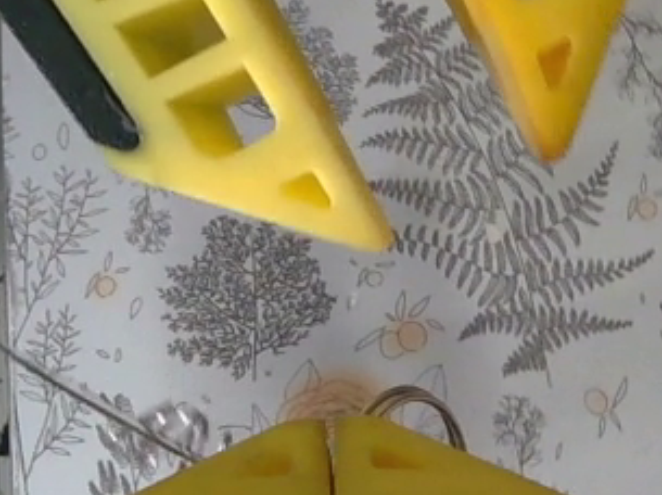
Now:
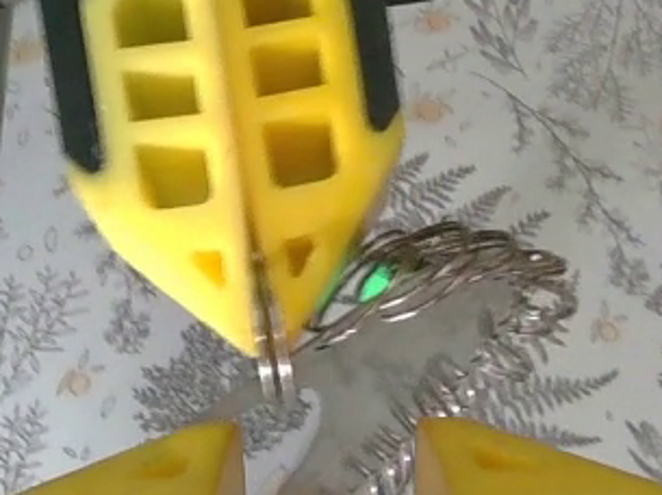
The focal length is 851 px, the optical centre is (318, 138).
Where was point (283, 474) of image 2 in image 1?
[313, 370]
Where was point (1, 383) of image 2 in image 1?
[30, 288]
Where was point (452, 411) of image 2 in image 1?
[480, 300]
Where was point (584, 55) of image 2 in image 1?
out of view
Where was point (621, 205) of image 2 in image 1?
out of view
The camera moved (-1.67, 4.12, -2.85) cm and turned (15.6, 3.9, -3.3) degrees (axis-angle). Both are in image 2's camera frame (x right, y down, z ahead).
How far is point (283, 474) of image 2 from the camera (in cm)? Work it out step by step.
Match in image 1: (313, 370)
Lens distortion: small
Corrected for the turn = (313, 370) rotated by (-15.6, -3.9, 3.3) degrees = (228, 645)
Disparity in y = 645 - 474 = 171 px
Pixels from centre = 645 - 138 = 507 px
Depth = (focal length · move down - pixels from centre · move ahead) / disparity = (851 · 4.12 - 507 · (-2.85)) / 171 = (3506.12 - (-1444.95)) / 171 = 4951.07 / 171 = 29.0 cm
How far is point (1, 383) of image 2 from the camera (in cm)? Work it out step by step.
Match in image 1: (30, 288)
Lens distortion: small
Corrected for the turn = (30, 288) rotated by (-15.6, -3.9, 3.3) degrees = (-83, 532)
Disparity in y = 532 - 383 = 149 px
Pixels from centre = 532 - 138 = 394 px
Depth = (focal length · move down - pixels from centre · move ahead) / disparity = (851 · 4.12 - 394 · (-2.85)) / 149 = (3506.12 - (-1122.9)) / 149 = 4629.02 / 149 = 31.1 cm
